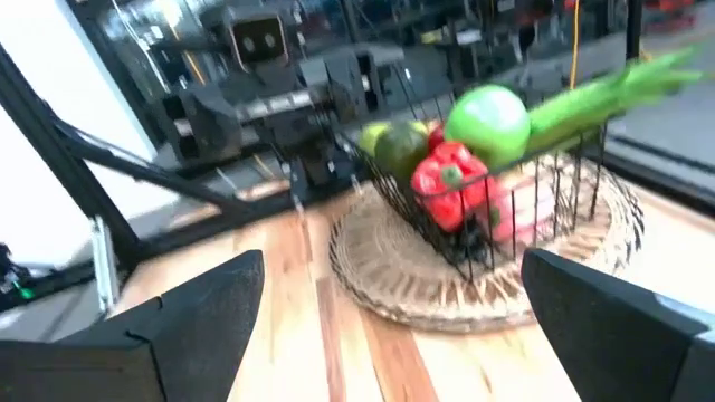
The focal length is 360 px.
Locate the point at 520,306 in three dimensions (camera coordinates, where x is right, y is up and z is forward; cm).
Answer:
(14.1, -9.6, 32.6)

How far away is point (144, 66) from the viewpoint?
10.796 ft

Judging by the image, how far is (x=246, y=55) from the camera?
0.311 m

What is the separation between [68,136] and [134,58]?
3395mm

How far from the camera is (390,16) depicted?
3.355m

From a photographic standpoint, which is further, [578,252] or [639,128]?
[639,128]

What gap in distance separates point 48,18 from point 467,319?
3.761 metres

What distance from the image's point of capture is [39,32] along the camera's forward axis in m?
2.643

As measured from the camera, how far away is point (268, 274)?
1.624 feet

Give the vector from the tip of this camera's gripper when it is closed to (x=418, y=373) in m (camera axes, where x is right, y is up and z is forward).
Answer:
(0.035, -0.129, 0.198)

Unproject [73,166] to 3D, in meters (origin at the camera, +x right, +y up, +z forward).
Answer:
(-0.447, 0.052, 0.548)

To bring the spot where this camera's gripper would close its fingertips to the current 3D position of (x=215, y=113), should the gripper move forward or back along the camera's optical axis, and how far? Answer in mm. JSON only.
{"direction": "forward", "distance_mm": 166}

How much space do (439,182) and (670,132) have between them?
2.407m

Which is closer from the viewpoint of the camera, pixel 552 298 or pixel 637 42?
pixel 552 298

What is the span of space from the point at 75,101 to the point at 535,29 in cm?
384.0

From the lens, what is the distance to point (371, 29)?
3413 millimetres

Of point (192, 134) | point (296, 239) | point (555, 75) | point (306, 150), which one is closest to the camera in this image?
point (192, 134)

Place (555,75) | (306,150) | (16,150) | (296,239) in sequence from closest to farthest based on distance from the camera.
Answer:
(296,239)
(306,150)
(16,150)
(555,75)

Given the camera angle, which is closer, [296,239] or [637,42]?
[296,239]

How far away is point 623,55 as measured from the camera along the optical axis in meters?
3.140

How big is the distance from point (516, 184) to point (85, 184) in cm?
62.5

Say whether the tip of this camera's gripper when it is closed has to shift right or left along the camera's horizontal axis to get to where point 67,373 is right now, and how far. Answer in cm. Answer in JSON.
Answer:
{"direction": "left", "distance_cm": 4.6}

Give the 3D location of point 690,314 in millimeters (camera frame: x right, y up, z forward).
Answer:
(59, -21, 65)

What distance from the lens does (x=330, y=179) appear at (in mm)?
656

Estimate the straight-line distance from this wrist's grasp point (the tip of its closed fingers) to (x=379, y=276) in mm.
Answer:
318

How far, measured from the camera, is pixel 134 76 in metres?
3.337

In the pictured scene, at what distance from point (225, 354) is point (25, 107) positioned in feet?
2.104
